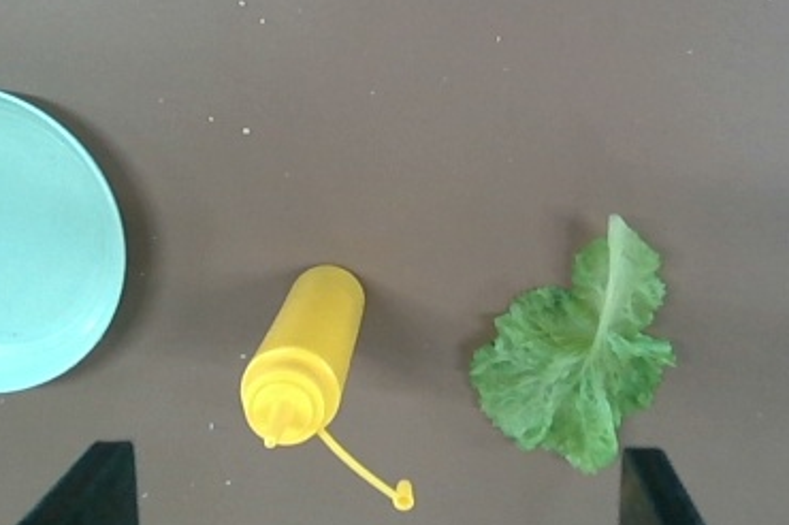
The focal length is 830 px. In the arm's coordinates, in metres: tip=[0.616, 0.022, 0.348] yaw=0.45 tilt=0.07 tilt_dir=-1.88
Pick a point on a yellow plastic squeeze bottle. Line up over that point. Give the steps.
Yellow plastic squeeze bottle: at (299, 366)
Going straight down, the gripper lands at: (444, 169)
Error right in the picture ~ -0.063 m
Error up in the picture ~ -0.069 m
Picture right, in the arm's axes = (cos(yaw), sin(yaw)) = (cos(0.45), sin(0.45)) = (0.900, 0.435)
Picture up, in the arm's axes = (-sin(yaw), cos(yaw)) = (-0.435, 0.900)
Move = error right * picture right + error up * picture up = -0.063 * (0.900, 0.435) + (-0.069) * (-0.435, 0.900) = (-0.027, -0.090) m
Target = tip + move = (0.616, 0.022) + (-0.027, -0.090) = (0.589, -0.068) m
Distance to move = sqrt((-0.027)**2 + (-0.090)**2) = 0.094 m
Already lined up (within 0.02 m)? 0.094 >= 0.02, so no
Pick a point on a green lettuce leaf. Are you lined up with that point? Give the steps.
Green lettuce leaf: at (574, 359)
Going straight down, the gripper lands at: (444, 169)
Error right in the picture ~ 0.079 m
Error up in the picture ~ -0.116 m
Picture right, in the arm's axes = (cos(yaw), sin(yaw)) = (cos(0.45), sin(0.45)) = (0.900, 0.435)
Picture up, in the arm's axes = (-sin(yaw), cos(yaw)) = (-0.435, 0.900)
Move = error right * picture right + error up * picture up = 0.079 * (0.900, 0.435) + (-0.116) * (-0.435, 0.900) = (0.122, -0.070) m
Target = tip + move = (0.616, 0.022) + (0.122, -0.070) = (0.738, -0.048) m
Distance to move = sqrt(0.122**2 + (-0.070)**2) = 0.141 m
Lined up (within 0.02 m)? 0.141 >= 0.02, so no
